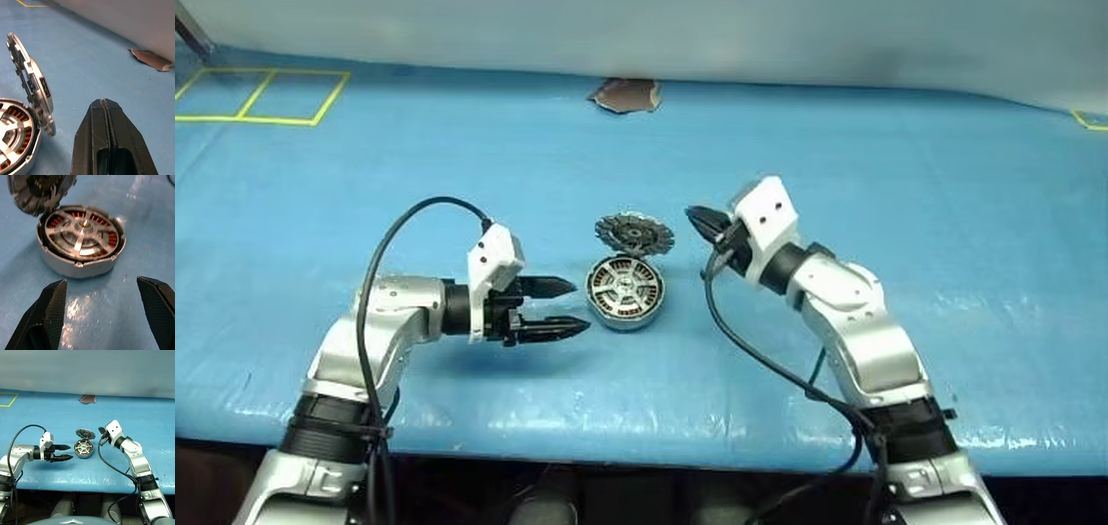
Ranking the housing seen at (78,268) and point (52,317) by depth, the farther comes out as the housing seen at (78,268).
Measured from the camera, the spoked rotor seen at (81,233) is 157 millimetres away.
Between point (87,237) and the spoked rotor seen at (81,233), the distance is 8 millimetres.
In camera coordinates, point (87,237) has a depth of 155 millimetres.
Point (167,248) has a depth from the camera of 216 millimetres.
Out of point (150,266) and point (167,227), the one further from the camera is point (167,227).
